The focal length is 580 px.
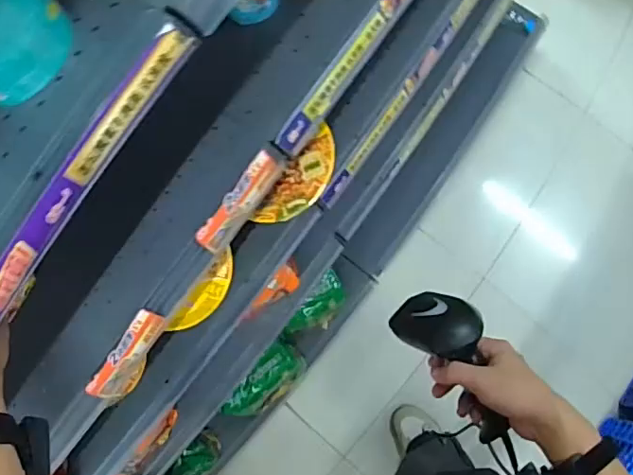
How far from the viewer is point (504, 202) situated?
1.513 metres

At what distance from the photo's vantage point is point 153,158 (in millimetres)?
695

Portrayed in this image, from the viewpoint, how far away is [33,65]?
15.11 inches

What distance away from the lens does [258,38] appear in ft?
2.315

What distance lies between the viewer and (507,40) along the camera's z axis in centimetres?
145.7

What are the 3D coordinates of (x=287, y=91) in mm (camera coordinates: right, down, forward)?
(-29, -174, 686)

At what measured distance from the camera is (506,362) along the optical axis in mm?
529

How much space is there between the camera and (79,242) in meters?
0.671

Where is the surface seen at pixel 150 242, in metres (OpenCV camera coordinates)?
(-0.197, 0.005, 0.673)

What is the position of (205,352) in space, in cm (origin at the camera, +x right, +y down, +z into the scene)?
(-17.9, 18.8, 92.0)

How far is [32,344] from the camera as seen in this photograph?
674mm

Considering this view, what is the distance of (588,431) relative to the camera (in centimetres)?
46.8
